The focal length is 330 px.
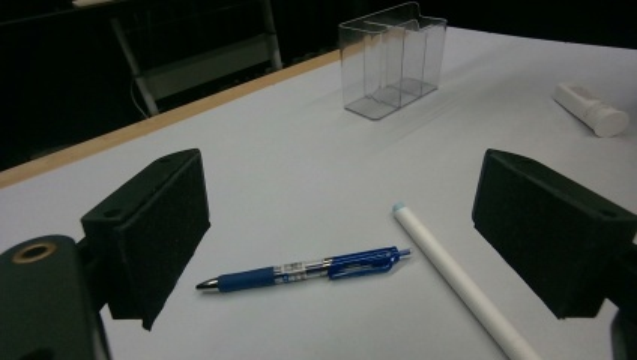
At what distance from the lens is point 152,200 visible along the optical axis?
0.236 feet

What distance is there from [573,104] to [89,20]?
1177 millimetres

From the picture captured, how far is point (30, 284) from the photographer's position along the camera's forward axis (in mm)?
53

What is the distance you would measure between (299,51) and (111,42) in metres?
1.524

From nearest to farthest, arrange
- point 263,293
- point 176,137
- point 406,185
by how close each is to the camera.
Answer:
point 263,293 → point 406,185 → point 176,137

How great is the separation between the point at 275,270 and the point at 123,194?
164 millimetres

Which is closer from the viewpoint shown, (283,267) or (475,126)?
(283,267)

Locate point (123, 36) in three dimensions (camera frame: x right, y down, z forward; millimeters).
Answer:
(-885, -653, 1470)

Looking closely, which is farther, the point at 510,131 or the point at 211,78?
the point at 211,78

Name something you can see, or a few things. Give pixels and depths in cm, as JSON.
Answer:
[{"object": "pen", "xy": [301, 270], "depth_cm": 22.5}, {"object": "stick", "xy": [458, 282], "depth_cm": 20.0}]

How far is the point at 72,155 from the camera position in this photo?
0.450 meters

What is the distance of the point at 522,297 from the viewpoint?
0.198 metres

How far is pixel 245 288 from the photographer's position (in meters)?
0.226

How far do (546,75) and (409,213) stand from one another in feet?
1.138

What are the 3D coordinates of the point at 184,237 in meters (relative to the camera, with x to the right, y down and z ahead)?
(-0.035, 0.015, 0.085)

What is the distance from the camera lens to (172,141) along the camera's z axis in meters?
0.409

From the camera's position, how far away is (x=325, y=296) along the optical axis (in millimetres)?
215

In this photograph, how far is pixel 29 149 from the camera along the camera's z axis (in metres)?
1.709
